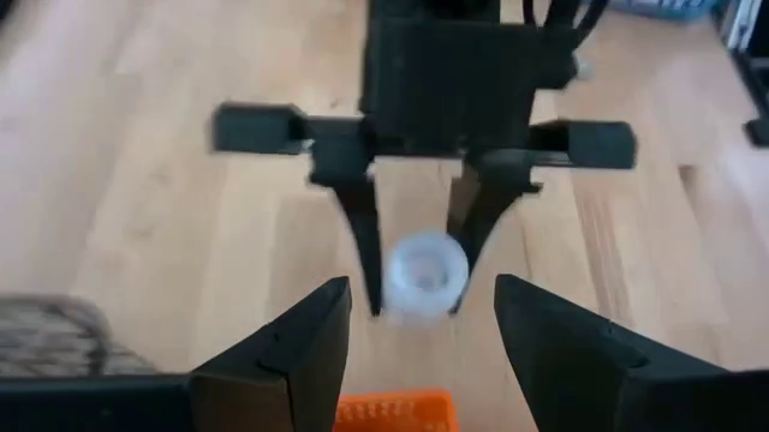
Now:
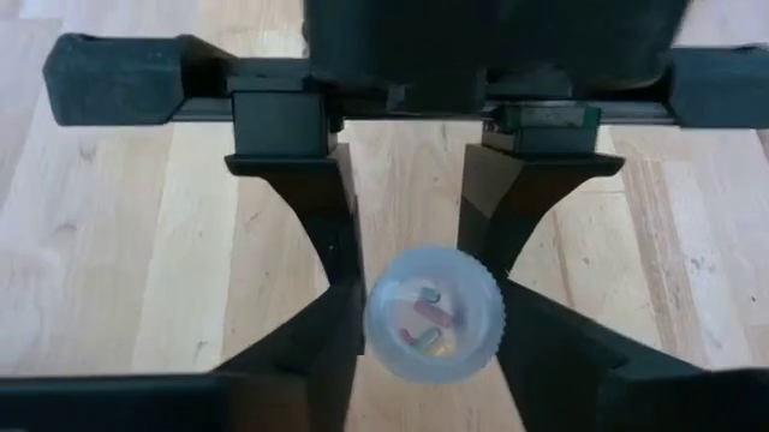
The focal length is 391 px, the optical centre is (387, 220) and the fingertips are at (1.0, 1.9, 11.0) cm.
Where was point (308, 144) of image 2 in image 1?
[356, 168]
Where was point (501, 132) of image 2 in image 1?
[471, 167]
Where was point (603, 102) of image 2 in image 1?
[535, 150]
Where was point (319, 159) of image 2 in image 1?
[362, 178]
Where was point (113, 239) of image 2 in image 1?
[179, 242]
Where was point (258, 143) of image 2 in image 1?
[328, 166]
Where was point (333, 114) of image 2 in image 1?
[370, 153]
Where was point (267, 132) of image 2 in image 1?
[333, 160]
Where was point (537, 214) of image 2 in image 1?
[492, 215]
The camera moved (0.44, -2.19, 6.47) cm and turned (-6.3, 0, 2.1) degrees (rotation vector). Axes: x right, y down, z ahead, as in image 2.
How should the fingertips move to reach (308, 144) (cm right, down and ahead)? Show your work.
Match in image 1: (356, 168)
Lens distortion: small
Corrected for the turn = (356, 168) rotated by (6.3, 0, -2.1) degrees = (353, 125)
Parallax in x = 353 - 308 = 45 px
Pixels from centre = 353 - 387 = -34 px
Depth = (focal length * move right - pixels from centre * move ahead) / parallax = (391 * 0.44 - (-34) * 6.47) / 45 = (172.04 - (-219.98)) / 45 = 392.02 / 45 = 8.7 cm
Right of the camera = (x - centre x) * depth / focal length = (308 - 387) * 8.7 / 391 = -1.8 cm
Down from the camera = (y - centre y) * depth / focal length = (144 - 220) * 8.7 / 391 = -1.7 cm
From the fingertips = (right, down, depth) - fingertips = (-1.8, -1.7, 8.7) - (1.0, 1.9, 11.0) = (-2.8, -3.6, -2.3) cm
Between the fingers? no
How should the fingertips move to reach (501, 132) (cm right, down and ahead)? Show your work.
Match in image 1: (471, 167)
Lens distortion: small
Corrected for the turn = (471, 167) rotated by (6.3, 0, -2.1) degrees = (470, 119)
Parallax in x = 470 - 501 = -31 px
Pixels from centre = 470 - 387 = 83 px
Depth = (focal length * move right - pixels from centre * move ahead) / parallax = (391 * 0.44 - 83 * 6.47) / (-31) = (172.04 - 537.01) / (-31) = -364.97 / (-31) = 11.8 cm
Right of the camera = (x - centre x) * depth / focal length = (501 - 387) * 11.8 / 391 = 3.4 cm
Down from the camera = (y - centre y) * depth / focal length = (132 - 220) * 11.8 / 391 = -2.7 cm
From the fingertips = (right, down, depth) - fingertips = (3.4, -2.7, 11.8) - (1.0, 1.9, 11.0) = (2.4, -4.6, 0.8) cm
Between the fingers? no
